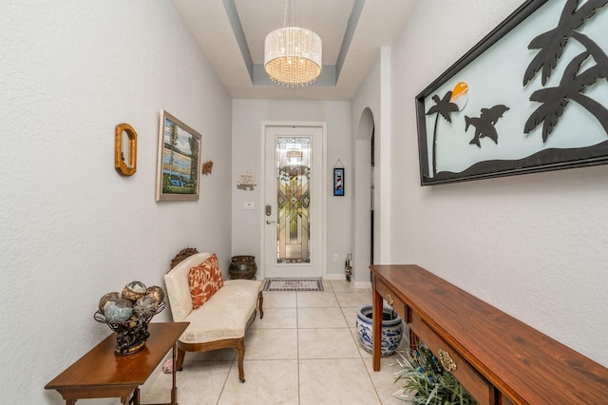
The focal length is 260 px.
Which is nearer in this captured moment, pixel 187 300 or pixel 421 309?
pixel 421 309

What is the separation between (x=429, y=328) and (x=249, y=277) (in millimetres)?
2647

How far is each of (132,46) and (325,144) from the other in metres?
2.78

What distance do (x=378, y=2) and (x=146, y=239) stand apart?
2.39 m

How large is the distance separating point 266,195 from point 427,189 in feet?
8.51

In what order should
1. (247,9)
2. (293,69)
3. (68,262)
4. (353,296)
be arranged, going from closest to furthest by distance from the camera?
1. (68,262)
2. (293,69)
3. (247,9)
4. (353,296)

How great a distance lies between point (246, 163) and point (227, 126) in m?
0.59

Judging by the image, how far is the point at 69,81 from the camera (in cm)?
111

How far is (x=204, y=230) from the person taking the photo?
9.24 feet

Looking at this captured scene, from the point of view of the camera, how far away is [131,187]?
1.56 meters

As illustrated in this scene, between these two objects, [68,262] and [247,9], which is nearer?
[68,262]

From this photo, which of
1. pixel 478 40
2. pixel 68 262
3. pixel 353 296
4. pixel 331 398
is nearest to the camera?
pixel 68 262

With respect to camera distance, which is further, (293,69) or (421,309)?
(293,69)

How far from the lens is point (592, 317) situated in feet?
2.78

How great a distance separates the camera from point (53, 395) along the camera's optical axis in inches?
40.8

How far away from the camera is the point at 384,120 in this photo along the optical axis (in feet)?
8.39

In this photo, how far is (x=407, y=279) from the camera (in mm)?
1672

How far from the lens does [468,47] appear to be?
4.75 ft

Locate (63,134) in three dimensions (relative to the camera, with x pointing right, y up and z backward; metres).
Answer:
(-1.00, 0.28, -1.08)

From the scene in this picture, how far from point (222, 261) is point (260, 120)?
2143 millimetres

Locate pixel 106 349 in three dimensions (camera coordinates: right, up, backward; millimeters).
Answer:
(-931, -693, -1230)

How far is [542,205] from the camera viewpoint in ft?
3.30

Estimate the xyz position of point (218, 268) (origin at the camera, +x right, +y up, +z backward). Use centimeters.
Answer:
(-79, -61, -240)
